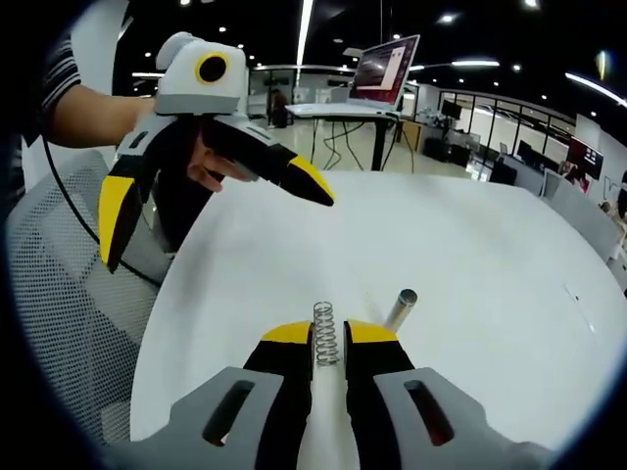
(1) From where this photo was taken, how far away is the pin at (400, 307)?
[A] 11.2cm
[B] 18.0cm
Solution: [A] 11.2cm
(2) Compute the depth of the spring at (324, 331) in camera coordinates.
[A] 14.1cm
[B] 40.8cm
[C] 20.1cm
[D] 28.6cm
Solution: [A] 14.1cm
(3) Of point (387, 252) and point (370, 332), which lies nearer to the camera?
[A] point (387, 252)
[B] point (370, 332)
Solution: [B] point (370, 332)
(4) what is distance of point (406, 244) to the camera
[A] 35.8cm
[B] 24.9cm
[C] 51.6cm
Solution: [B] 24.9cm
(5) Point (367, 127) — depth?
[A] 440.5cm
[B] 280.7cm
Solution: [A] 440.5cm
